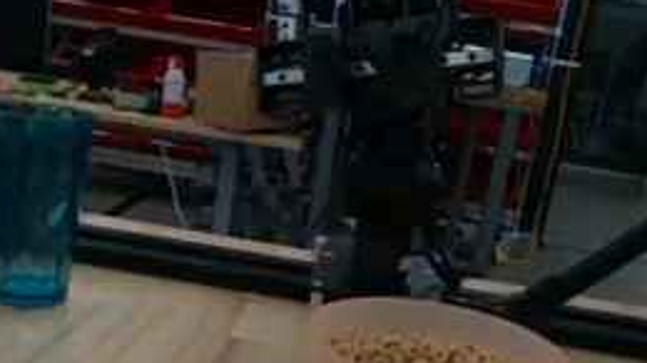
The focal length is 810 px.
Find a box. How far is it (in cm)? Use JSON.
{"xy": [227, 68], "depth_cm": 277.1}
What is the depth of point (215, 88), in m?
2.794
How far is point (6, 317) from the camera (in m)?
0.627
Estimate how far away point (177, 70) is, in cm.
296.8
